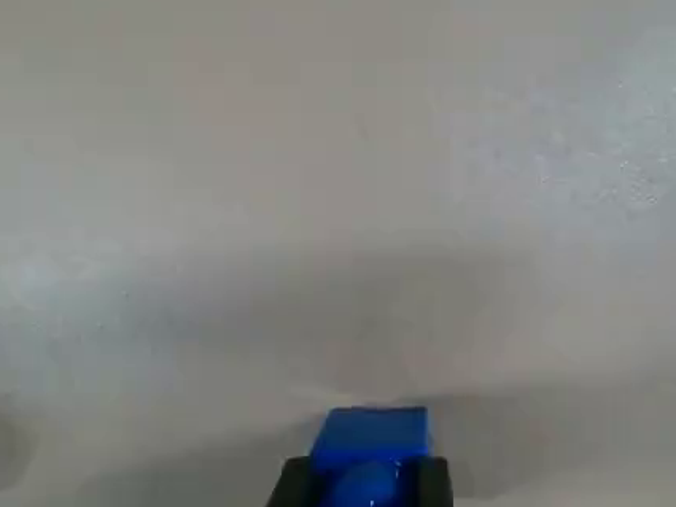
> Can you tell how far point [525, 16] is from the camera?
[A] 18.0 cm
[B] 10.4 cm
[A]
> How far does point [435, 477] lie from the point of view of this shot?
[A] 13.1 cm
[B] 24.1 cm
[A]
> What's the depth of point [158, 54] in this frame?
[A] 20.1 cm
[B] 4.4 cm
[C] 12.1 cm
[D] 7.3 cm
[A]
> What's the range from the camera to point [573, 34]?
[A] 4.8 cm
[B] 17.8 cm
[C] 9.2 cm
[B]
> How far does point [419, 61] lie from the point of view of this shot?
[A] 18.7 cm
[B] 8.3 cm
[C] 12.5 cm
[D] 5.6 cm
[A]
